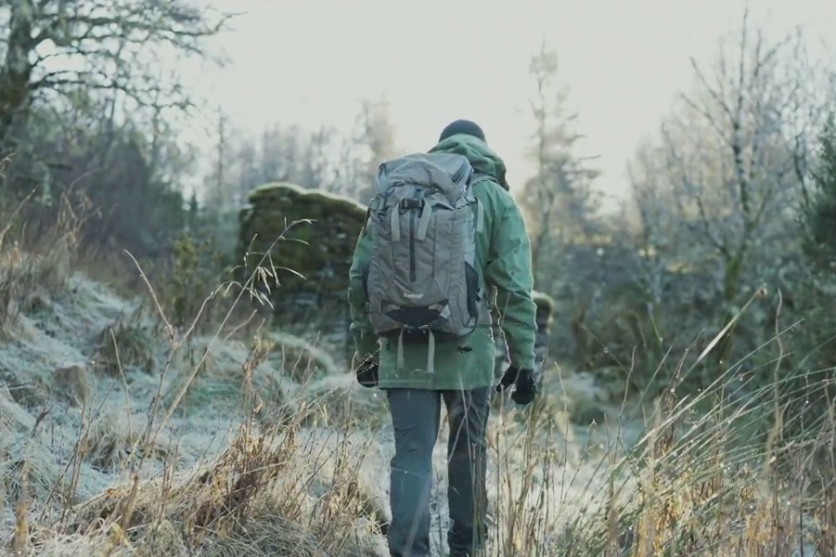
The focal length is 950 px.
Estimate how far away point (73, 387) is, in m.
5.121
